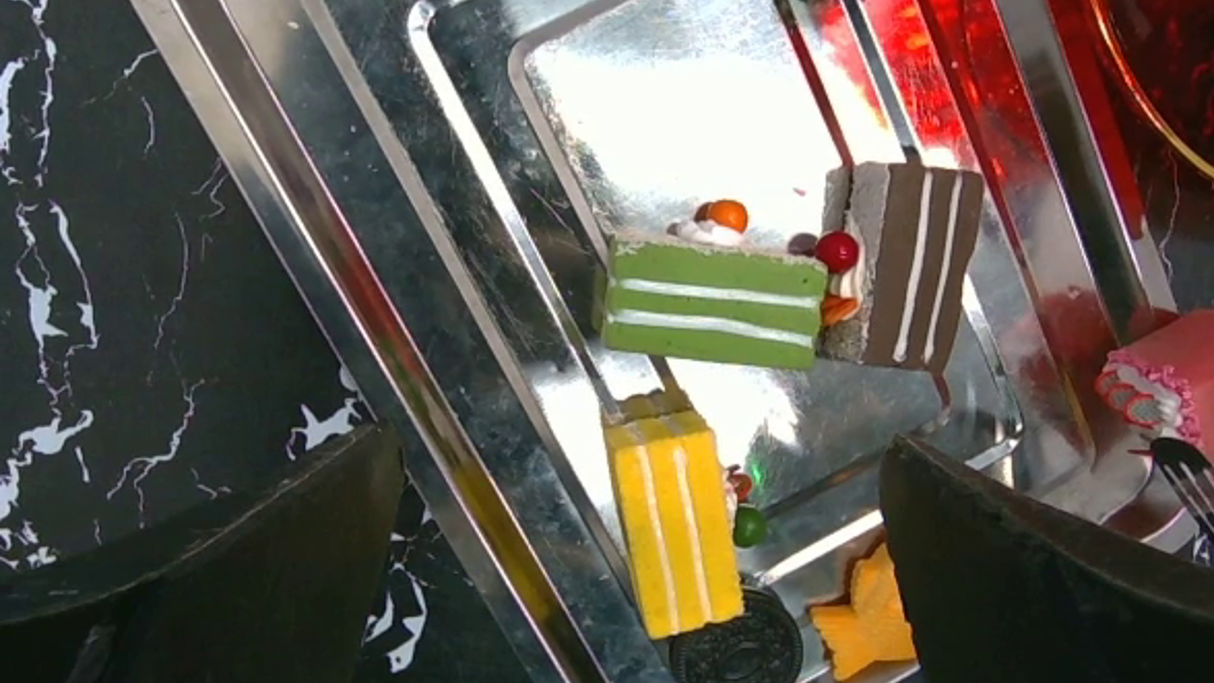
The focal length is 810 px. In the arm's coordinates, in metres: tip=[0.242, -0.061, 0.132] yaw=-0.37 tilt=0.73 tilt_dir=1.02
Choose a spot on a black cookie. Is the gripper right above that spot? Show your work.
Black cookie: at (736, 667)
Where the gripper would land: (583, 347)
Offset right in the picture ≈ 0.051 m
Offset up in the picture ≈ -0.109 m
Picture right, in the arm's axes = (cos(yaw), sin(yaw)) = (cos(-0.37), sin(-0.37)) = (0.932, -0.362)
Picture up, in the arm's axes = (-sin(yaw), cos(yaw)) = (0.362, 0.932)
Move = offset right × picture right + offset up × picture up = 0.051 × (0.932, -0.362) + (-0.109) × (0.362, 0.932) = (0.008, -0.120) m
New position = tip + move = (0.242, -0.061) + (0.008, -0.120) = (0.250, -0.181) m
Distance to move = √(0.008² + (-0.120)²) = 0.120 m
Lined up (within 0.02 m)? 0.120 ≥ 0.02, so no
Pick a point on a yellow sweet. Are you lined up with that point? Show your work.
Yellow sweet: at (667, 473)
Where the gripper would land: (583, 347)
Offset right in the picture ≈ 0.023 m
Offset up in the picture ≈ -0.034 m
Picture right, in the arm's axes = (cos(yaw), sin(yaw)) = (cos(-0.37), sin(-0.37)) = (0.932, -0.362)
Picture up, in the arm's axes = (-sin(yaw), cos(yaw)) = (0.362, 0.932)
Move = offset right × picture right + offset up × picture up = 0.023 × (0.932, -0.362) + (-0.034) × (0.362, 0.932) = (0.009, -0.040) m
New position = tip + move = (0.242, -0.061) + (0.009, -0.040) = (0.251, -0.101) m
Distance to move = √(0.009² + (-0.040)²) = 0.041 m
Lined up (within 0.02 m)? 0.041 ≥ 0.02, so no
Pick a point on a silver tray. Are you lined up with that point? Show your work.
Silver tray: at (461, 60)
Where the gripper would land: (583, 347)
Offset right in the picture ≈ -0.037 m
Offset up in the picture ≈ 0.089 m
Picture right, in the arm's axes = (cos(yaw), sin(yaw)) = (cos(-0.37), sin(-0.37)) = (0.932, -0.362)
Picture up, in the arm's axes = (-sin(yaw), cos(yaw)) = (0.362, 0.932)
Move = offset right × picture right + offset up × picture up = -0.037 × (0.932, -0.362) + 0.089 × (0.362, 0.932) = (-0.002, 0.096) m
New position = tip + move = (0.242, -0.061) + (-0.002, 0.096) = (0.240, 0.035) m
Distance to move = √((-0.002)² + 0.096²) = 0.096 m
Lined up (within 0.02 m)? 0.096 ≥ 0.02, so no
